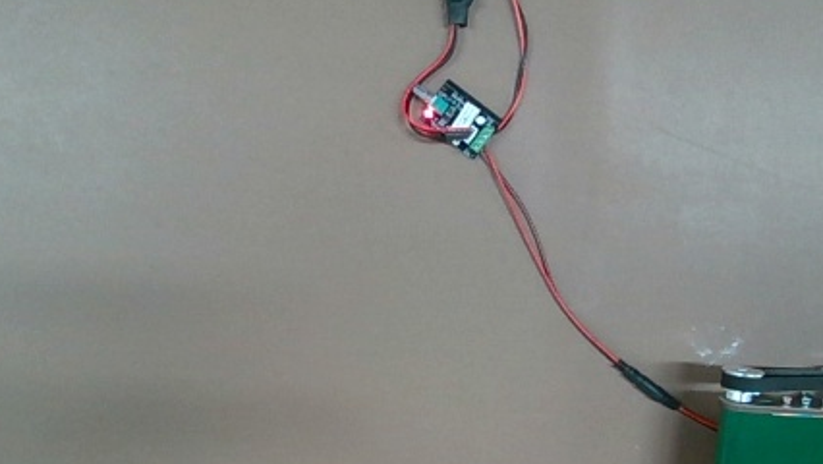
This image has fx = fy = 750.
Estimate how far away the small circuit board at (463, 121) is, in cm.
53.9
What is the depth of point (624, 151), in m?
0.55
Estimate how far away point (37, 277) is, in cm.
55.5
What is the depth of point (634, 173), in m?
0.55
